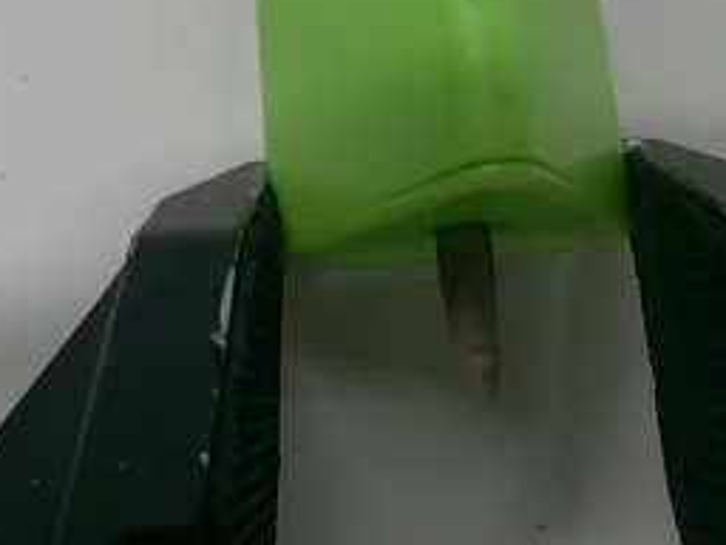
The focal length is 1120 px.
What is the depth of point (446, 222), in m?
0.085
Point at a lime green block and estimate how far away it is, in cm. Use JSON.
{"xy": [432, 24], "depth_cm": 8.4}
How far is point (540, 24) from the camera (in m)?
0.087
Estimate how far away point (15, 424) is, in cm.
6.6
